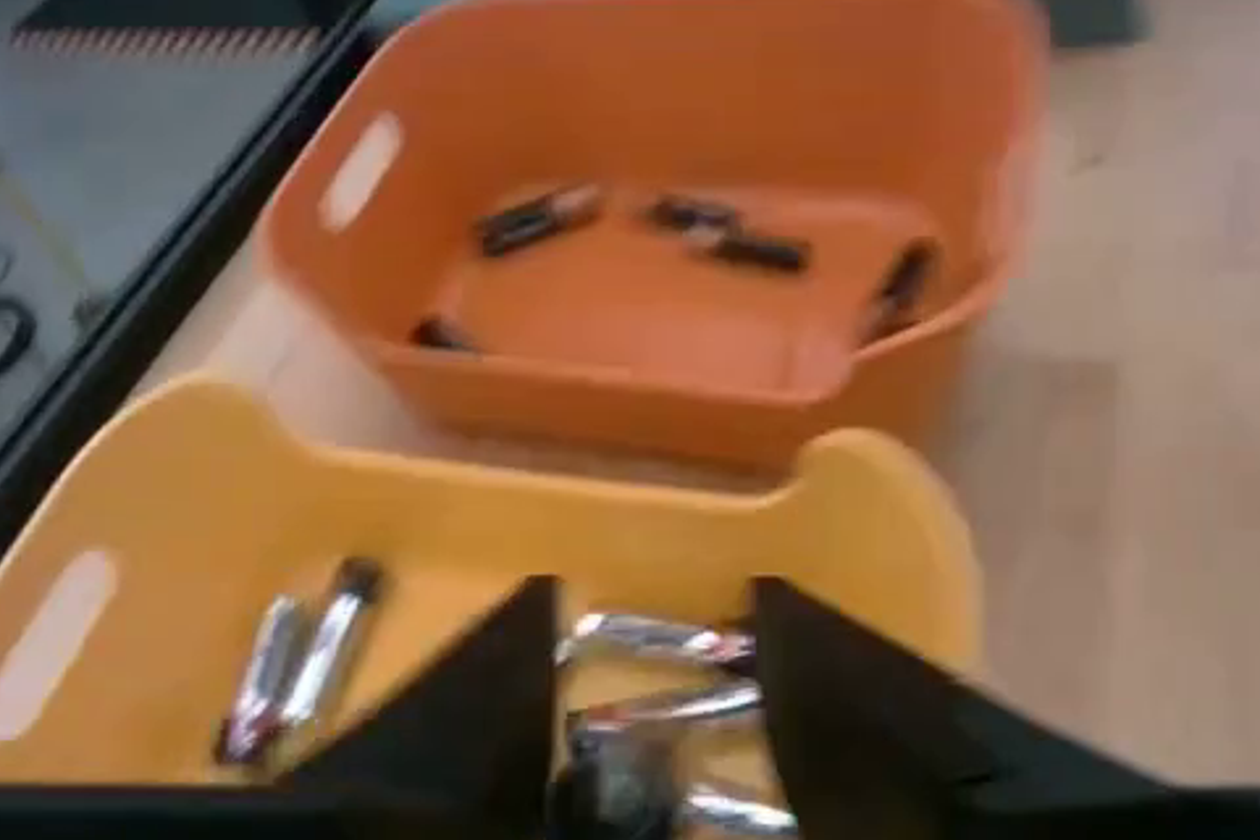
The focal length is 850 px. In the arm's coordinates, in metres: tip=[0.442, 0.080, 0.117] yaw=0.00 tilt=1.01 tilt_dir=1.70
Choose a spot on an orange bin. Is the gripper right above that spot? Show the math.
Orange bin: at (825, 103)
Where the gripper would land: (739, 830)
Error right in the image ≈ 0.053 m
Error up in the image ≈ 0.216 m
Image right, in the arm's axes = (cos(yaw), sin(yaw)) = (cos(0.00), sin(0.00)) = (1.000, 0.000)
Image up, in the arm's axes = (-sin(yaw), cos(yaw)) = (0.000, 1.000)
Move = error right * image right + error up * image up = 0.053 * (1.000, 0.000) + 0.216 * (0.000, 1.000) = (0.053, 0.216) m
New position = tip + move = (0.442, 0.080) + (0.053, 0.216) = (0.495, 0.296) m
Distance to move = sqrt(0.053^2 + 0.216^2) = 0.222 m
Lined up (within 0.02 m)? 0.222 >= 0.02, so no
